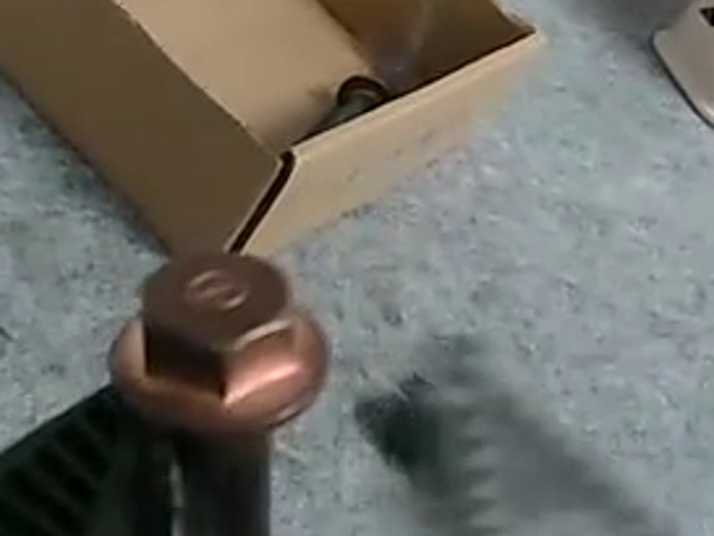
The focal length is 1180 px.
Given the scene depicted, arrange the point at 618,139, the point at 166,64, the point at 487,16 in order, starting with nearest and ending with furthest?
the point at 166,64 → the point at 487,16 → the point at 618,139

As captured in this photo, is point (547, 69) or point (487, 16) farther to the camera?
point (547, 69)

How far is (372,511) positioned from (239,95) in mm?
155

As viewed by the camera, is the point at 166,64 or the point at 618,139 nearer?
the point at 166,64

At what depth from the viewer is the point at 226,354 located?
0.354 ft

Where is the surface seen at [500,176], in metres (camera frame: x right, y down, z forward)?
(0.053, -0.034, 0.443)

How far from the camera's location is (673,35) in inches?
22.59

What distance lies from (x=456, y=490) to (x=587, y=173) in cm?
38.3

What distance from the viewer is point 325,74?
427mm

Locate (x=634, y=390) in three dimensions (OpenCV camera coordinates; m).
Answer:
(0.089, 0.039, 0.393)

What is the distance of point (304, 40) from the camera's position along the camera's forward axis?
437 mm

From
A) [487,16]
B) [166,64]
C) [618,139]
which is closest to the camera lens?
[166,64]

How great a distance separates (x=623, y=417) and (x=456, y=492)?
28.8 centimetres

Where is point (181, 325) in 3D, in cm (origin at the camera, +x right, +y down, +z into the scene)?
(-1.6, 0.5, 11.0)

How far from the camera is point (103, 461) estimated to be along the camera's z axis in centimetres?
11.3

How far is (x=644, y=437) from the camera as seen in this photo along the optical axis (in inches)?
14.91

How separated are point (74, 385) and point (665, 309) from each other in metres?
0.234

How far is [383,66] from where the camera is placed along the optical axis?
0.446 meters

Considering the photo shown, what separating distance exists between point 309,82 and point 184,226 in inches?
4.53

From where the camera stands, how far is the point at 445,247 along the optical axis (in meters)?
0.396

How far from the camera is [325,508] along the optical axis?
29.7cm

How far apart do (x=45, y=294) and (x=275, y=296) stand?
7.78 inches
